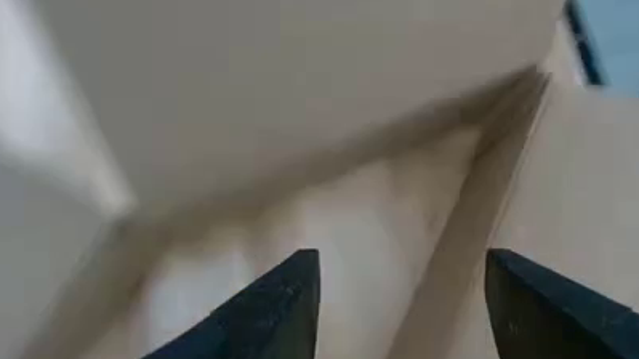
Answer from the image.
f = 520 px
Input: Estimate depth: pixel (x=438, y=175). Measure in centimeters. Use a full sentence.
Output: The z-distance from the camera to pixel (x=438, y=175) is 40.6cm.
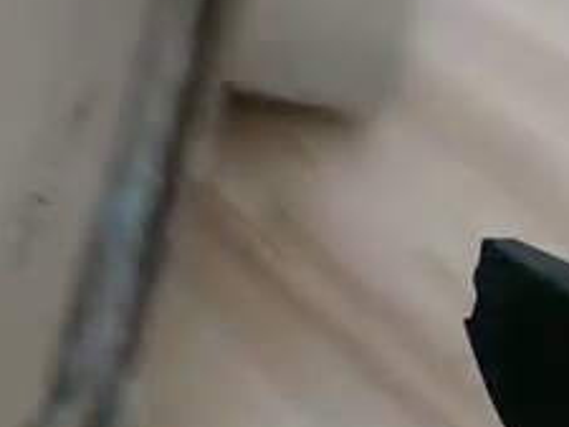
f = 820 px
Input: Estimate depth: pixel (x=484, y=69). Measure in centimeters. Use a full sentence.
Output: The z-distance from the camera to pixel (x=484, y=69) is 41.7cm.
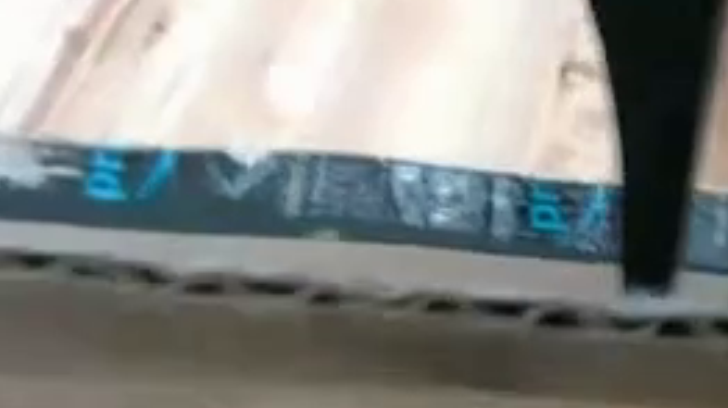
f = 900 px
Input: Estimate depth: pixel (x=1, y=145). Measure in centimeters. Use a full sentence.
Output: The z-distance from the camera to pixel (x=1, y=145) is 35.7cm.
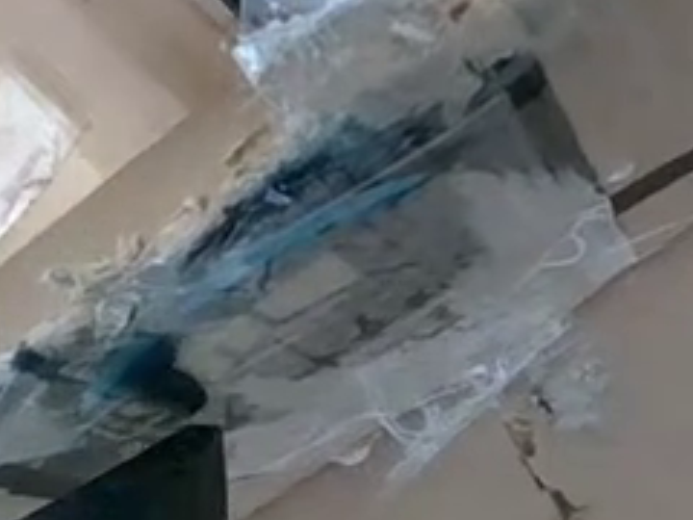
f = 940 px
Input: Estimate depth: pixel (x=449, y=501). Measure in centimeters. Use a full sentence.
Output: The z-distance from the camera to pixel (x=449, y=501) is 18.7cm.
